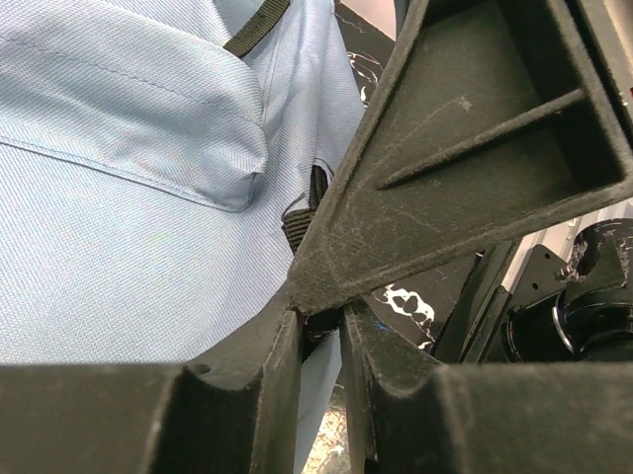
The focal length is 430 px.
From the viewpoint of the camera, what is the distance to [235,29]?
20.7 cm

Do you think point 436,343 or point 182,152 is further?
point 436,343

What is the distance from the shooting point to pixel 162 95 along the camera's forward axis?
17.8 centimetres

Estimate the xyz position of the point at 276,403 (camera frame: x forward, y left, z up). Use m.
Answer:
(0.066, 0.006, -0.026)

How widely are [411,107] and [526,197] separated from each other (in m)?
0.033

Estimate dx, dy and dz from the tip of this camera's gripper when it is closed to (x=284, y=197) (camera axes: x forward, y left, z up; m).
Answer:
(0.041, 0.016, 0.037)

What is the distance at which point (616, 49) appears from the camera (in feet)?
0.267

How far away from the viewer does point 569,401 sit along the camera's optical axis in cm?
3.1

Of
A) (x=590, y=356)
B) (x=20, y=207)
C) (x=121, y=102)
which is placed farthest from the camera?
(x=590, y=356)

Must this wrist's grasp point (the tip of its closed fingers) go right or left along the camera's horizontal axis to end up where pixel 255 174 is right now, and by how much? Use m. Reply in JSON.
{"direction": "left", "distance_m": 0.027}

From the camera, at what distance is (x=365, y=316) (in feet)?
0.355

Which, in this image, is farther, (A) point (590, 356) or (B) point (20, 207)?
(A) point (590, 356)

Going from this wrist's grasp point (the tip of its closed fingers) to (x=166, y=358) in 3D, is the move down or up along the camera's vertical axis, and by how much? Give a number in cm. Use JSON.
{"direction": "down", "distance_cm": 2.5}

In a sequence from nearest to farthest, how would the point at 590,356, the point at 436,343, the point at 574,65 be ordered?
the point at 574,65 → the point at 590,356 → the point at 436,343

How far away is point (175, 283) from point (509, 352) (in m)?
0.276

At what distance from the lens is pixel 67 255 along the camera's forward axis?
157 mm

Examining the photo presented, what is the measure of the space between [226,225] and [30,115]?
0.292ft

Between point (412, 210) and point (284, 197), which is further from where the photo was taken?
point (284, 197)

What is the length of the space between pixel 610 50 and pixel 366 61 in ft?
1.366

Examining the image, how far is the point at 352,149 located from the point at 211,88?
0.100m

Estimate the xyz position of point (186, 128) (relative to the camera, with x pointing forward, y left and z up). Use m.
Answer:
(0.184, 0.055, 0.046)

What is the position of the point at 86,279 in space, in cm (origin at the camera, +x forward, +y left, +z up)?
(15.6, 8.3, -1.6)

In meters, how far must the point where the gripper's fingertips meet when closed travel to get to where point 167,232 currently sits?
0.070

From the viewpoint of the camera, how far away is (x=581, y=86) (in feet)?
0.276

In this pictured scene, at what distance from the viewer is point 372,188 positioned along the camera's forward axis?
3.98 inches

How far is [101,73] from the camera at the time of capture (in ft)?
0.574

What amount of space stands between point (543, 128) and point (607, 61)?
17mm
